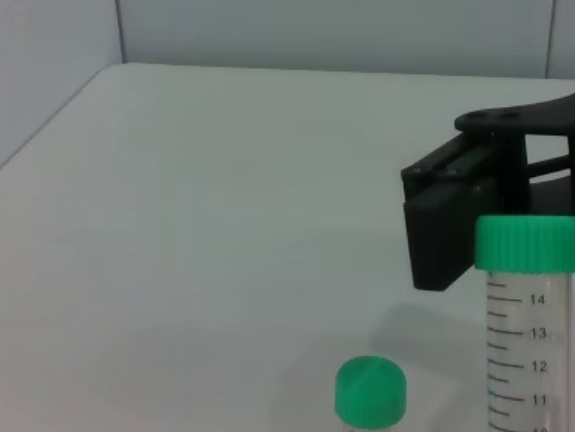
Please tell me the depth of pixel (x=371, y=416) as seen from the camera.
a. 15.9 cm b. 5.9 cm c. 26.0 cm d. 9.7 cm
c.

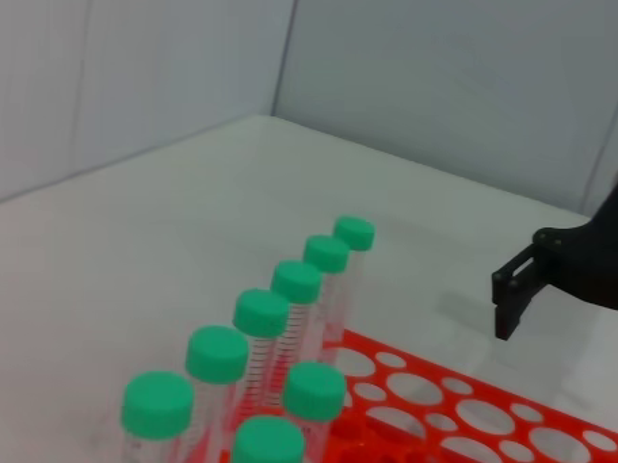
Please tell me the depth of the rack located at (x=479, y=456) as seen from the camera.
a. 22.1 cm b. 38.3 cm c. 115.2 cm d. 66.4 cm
b.

